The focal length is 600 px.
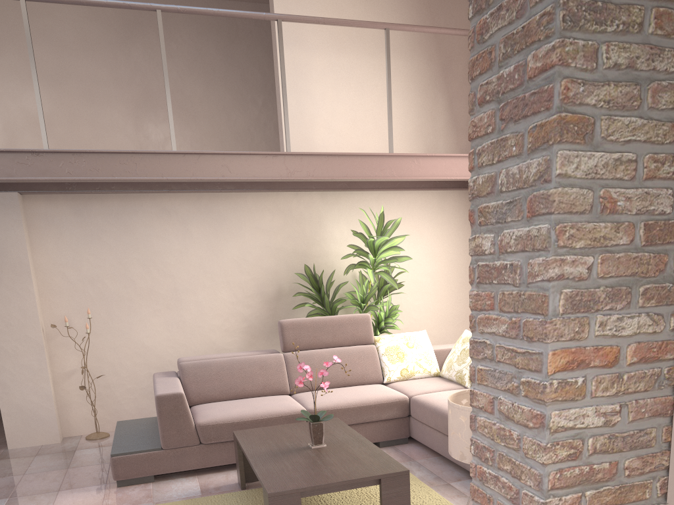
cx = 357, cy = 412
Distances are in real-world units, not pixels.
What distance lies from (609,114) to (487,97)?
0.34 m

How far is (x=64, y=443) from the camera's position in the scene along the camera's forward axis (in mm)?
5056

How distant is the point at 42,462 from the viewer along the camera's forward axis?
14.9 feet

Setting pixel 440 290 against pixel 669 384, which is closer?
pixel 669 384

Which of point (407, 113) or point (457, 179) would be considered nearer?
point (457, 179)

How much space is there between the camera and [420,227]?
5.93 metres

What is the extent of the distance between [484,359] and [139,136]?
623cm

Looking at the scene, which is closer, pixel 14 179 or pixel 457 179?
pixel 14 179

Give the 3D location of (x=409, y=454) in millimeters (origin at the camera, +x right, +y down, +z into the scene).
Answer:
(379, 305, 4305)

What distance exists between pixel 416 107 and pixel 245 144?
87.1 inches

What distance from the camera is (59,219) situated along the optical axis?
4.90 m

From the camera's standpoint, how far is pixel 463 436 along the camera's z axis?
2.10m

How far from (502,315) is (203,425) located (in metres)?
2.76

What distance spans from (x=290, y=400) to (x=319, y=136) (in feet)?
8.90

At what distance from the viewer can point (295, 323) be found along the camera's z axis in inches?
189

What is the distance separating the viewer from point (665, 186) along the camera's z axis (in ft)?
4.92

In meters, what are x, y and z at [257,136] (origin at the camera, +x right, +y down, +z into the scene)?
(-1.16, -3.21, 6.96)

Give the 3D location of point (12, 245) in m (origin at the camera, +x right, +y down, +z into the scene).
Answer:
(-2.70, -1.30, 4.67)

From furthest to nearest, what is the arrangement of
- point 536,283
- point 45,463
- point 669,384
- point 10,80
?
point 10,80, point 45,463, point 669,384, point 536,283

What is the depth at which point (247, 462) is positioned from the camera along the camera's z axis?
385 centimetres

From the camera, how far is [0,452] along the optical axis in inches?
193

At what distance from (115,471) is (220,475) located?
668mm

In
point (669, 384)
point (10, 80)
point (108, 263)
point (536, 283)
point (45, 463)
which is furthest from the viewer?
point (10, 80)
